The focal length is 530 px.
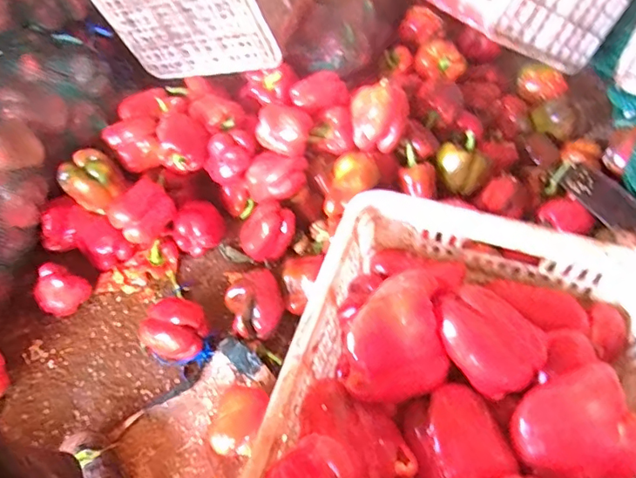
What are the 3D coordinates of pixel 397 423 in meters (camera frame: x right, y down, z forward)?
(0.089, 0.206, 0.589)

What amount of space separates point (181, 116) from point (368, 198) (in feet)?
1.793

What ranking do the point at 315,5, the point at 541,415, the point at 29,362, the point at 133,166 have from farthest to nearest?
the point at 315,5 → the point at 133,166 → the point at 29,362 → the point at 541,415

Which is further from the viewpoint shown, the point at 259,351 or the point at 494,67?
the point at 494,67

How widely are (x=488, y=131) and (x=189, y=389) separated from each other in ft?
2.676

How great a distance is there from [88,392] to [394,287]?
56.8 centimetres

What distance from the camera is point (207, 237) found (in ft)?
3.304

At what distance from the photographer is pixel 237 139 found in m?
1.006

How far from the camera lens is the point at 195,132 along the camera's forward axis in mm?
1014

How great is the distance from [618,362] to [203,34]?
2.852 ft

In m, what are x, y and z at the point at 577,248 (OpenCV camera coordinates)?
(0.278, 0.010, 0.567)

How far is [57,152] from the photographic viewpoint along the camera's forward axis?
40.11 inches

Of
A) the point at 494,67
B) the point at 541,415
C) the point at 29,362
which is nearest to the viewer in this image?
the point at 541,415

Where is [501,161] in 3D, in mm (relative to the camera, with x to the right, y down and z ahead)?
(385, -162, 1107)

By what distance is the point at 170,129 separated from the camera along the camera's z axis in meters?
1.009

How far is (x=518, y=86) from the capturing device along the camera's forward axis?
3.845ft

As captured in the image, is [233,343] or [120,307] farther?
[120,307]

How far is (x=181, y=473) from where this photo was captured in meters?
0.762

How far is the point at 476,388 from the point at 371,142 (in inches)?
21.42

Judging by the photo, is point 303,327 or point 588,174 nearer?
point 303,327

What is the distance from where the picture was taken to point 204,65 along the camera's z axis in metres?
1.078

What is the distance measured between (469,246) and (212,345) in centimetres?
46.2

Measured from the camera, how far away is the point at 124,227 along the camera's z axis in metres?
0.918
